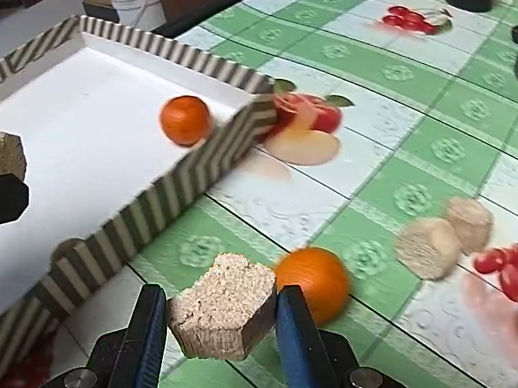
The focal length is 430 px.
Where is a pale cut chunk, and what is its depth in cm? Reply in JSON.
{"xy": [219, 319], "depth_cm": 11.0}
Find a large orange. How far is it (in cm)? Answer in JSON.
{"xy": [311, 268], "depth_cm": 16.5}
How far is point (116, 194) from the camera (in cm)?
25.1
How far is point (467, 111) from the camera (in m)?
0.252
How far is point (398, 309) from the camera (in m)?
0.175
